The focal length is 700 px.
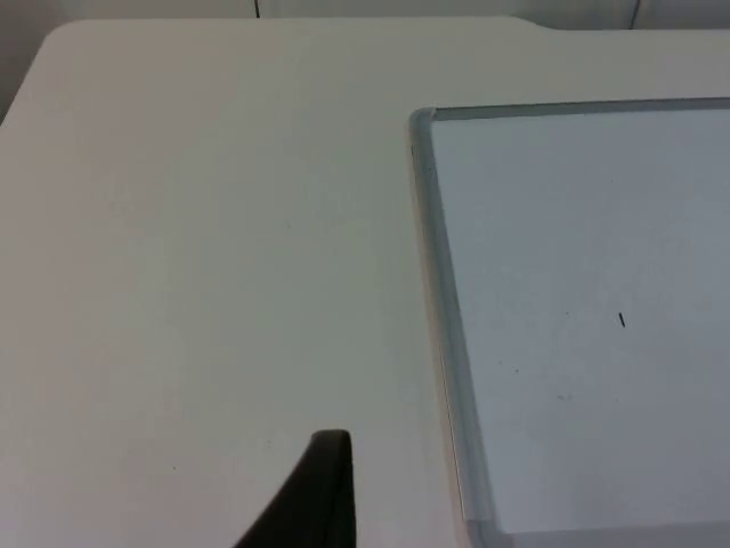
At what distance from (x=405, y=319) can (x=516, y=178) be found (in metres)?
0.169

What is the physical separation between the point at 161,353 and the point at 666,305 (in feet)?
1.101

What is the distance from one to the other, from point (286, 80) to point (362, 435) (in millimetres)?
371

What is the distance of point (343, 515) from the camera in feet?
0.331

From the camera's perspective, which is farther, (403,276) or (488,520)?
(403,276)

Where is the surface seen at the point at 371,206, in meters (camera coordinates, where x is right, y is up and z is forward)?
(0.001, 0.062, 0.540)

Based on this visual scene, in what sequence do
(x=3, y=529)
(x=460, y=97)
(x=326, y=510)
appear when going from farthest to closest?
(x=460, y=97) > (x=3, y=529) > (x=326, y=510)

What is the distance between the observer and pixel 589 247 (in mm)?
510

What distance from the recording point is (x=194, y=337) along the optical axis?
0.457 m

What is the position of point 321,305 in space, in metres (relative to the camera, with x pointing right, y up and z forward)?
(-0.033, -0.013, 0.476)

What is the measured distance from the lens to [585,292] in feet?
1.585

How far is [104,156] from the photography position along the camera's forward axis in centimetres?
57.5

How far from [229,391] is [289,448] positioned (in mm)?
55

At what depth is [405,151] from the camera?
0.583m

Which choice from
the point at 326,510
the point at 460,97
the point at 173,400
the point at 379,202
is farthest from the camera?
the point at 460,97

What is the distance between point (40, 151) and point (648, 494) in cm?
51.6

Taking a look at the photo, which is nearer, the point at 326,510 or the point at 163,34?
the point at 326,510

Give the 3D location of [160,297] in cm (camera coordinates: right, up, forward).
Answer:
(-14.3, -0.7, 47.8)

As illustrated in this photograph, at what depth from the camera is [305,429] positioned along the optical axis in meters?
0.415

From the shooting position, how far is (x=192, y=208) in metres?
0.536

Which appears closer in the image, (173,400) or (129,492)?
(129,492)

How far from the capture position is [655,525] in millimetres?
379

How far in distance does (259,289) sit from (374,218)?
10.8 centimetres
